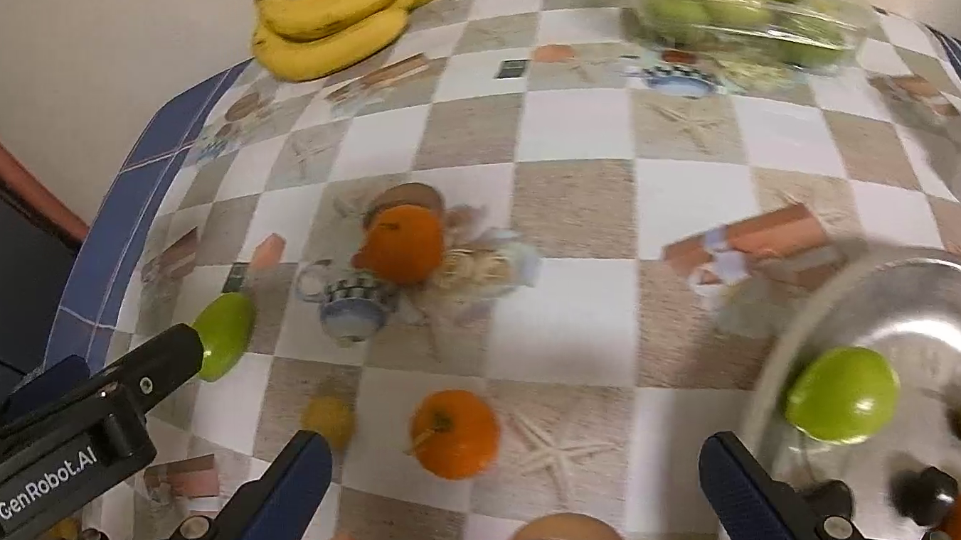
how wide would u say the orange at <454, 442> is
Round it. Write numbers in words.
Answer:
three centimetres
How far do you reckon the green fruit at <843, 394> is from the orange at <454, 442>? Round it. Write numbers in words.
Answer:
fifteen centimetres
